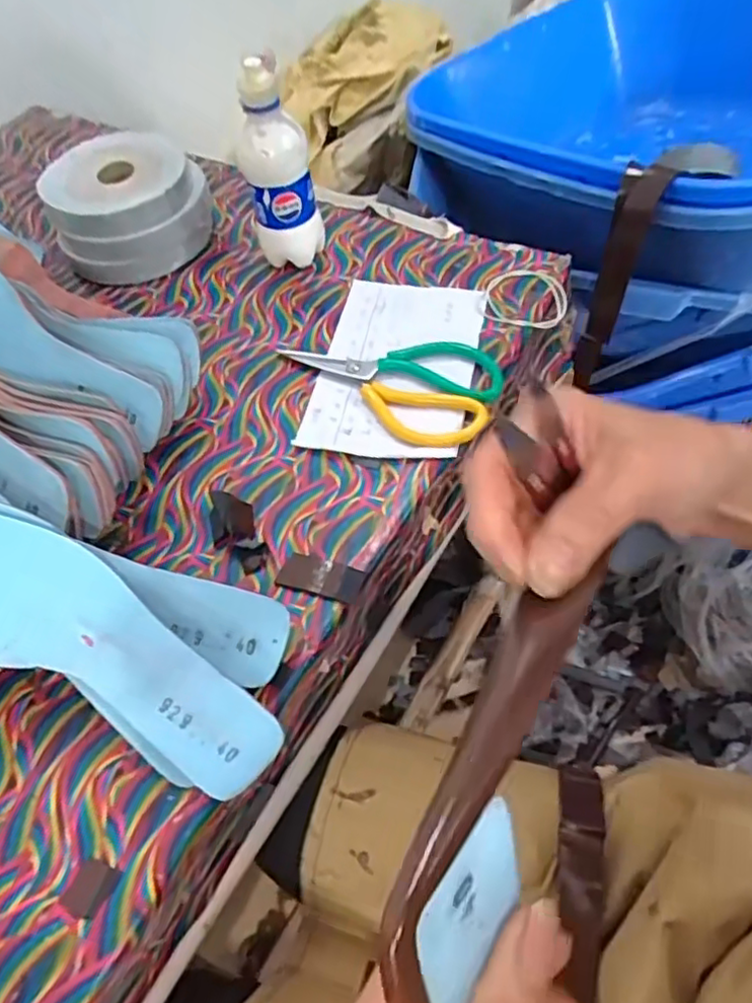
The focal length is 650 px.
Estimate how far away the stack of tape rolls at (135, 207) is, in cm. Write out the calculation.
Endpoints: (37, 194), (211, 195)
Physical size ≈ 16.8 cm
Apparent size = √((211 - 37)² + (195 - 194)²) = 174 px
Distance from the camera = focal length × physical size / apparent size = 650 × 16.8 / 174 = 62.8 cm
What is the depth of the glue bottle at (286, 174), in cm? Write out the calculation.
Endpoints: (252, 54), (294, 266)
Physical size ≈ 18.5 cm
Apparent size = √((294 - 252)² + (266 - 54)²) = 216 px
Distance from the camera = focal length × physical size / apparent size = 650 × 18.5 / 216 = 55.7 cm
